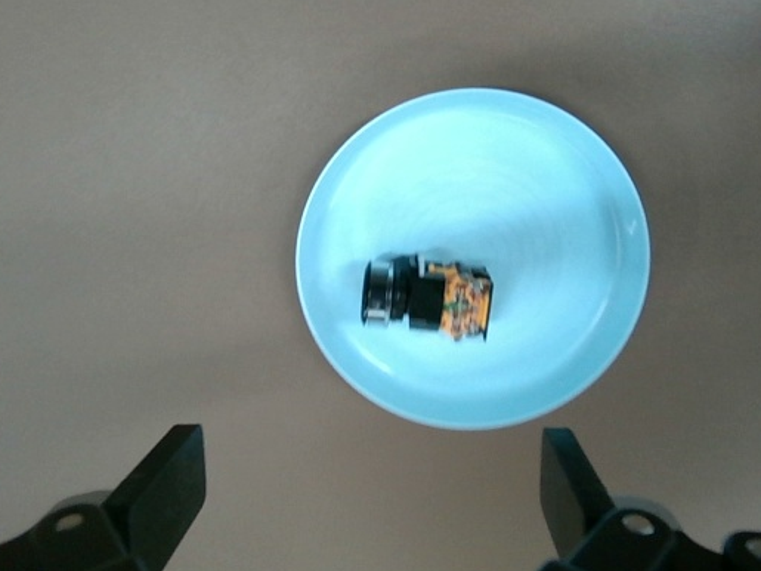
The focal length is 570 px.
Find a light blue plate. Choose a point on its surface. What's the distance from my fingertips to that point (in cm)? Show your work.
Where the fingertips would meet: pixel (372, 458), depth ≈ 16.4 cm
Light blue plate: pixel (486, 176), depth ≈ 30.4 cm
Ahead = object depth − fingertip depth = 30.4 − 16.4 = 14.0 cm
Right of the fingertips ≈ 5.2 cm
Down from the fingertips ≈ -9.6 cm
Total distance = √(ahead² + right² + down²) = √(14.0² + 5.2² + (-9.6)²) = 17.8 cm
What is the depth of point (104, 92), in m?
0.301
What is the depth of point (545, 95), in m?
0.298
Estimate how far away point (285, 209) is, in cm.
31.5
